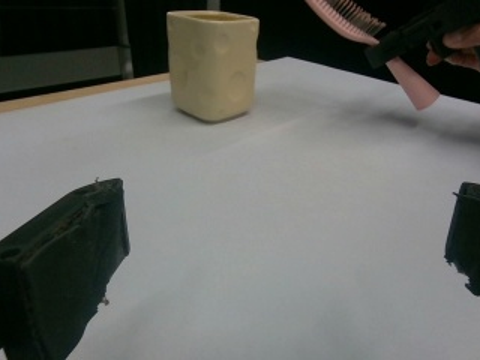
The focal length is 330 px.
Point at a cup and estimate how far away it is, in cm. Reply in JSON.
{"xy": [213, 36], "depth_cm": 32.5}
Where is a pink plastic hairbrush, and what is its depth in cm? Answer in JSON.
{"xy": [348, 27], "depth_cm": 36.6}
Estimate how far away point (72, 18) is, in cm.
158.7
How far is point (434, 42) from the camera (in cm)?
35.4
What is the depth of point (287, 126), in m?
0.392
